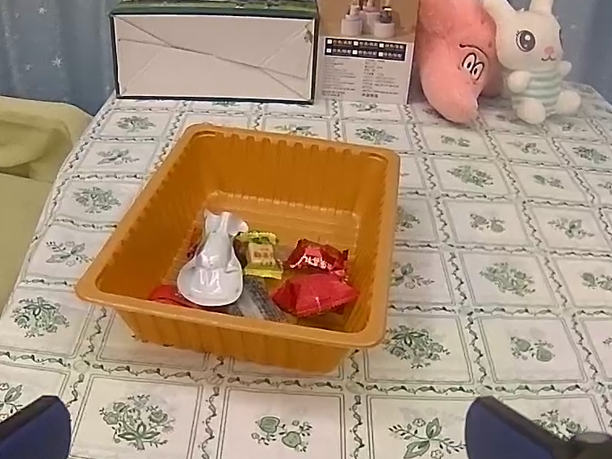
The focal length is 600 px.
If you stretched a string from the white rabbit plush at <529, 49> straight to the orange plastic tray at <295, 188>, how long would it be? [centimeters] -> About 40.6 centimeters.
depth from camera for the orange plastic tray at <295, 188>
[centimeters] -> About 60.2 centimeters.
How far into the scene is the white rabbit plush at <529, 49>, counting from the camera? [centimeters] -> About 72.7 centimeters.
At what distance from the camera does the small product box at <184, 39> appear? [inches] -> About 29.5 inches.
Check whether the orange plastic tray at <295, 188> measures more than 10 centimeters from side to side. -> Yes.
